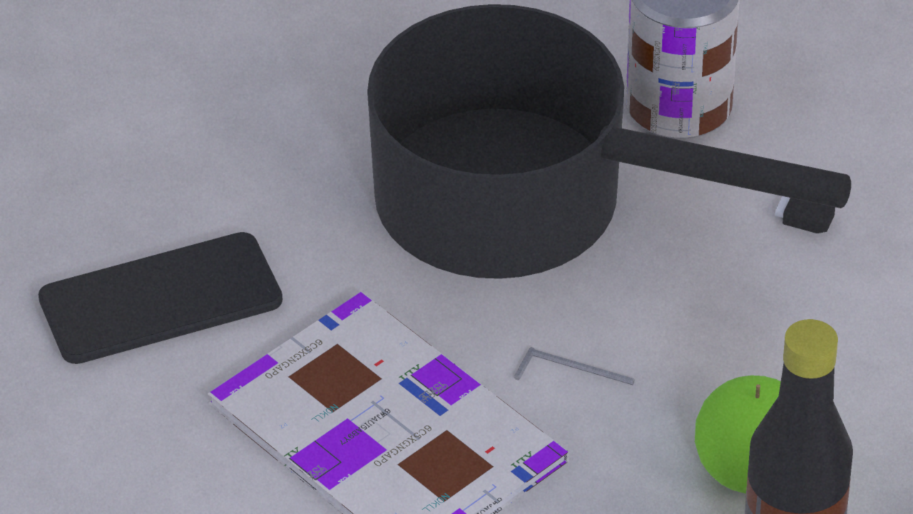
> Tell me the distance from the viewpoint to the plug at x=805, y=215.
2.43 m
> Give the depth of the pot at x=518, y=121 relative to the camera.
2.51 m
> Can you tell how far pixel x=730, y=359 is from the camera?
2.35 m
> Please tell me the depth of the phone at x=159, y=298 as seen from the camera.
2.38 m
